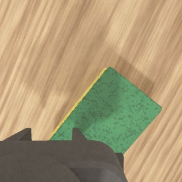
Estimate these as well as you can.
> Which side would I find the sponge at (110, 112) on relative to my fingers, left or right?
right
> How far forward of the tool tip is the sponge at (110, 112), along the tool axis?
about 0.8 cm
